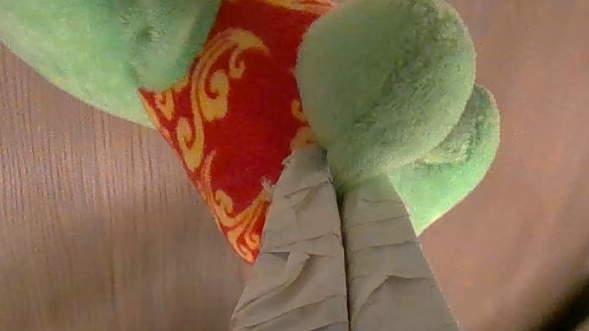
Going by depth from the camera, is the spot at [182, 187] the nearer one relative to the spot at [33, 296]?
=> No.
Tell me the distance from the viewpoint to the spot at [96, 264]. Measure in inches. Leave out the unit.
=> 19.4
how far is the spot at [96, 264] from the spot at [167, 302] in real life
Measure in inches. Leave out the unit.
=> 4.3
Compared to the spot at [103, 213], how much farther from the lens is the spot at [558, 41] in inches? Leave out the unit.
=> 21.6
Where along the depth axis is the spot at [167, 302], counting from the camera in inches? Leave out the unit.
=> 22.7
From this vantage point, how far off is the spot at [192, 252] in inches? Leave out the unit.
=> 22.8
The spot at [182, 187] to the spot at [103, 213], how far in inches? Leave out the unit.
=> 3.2
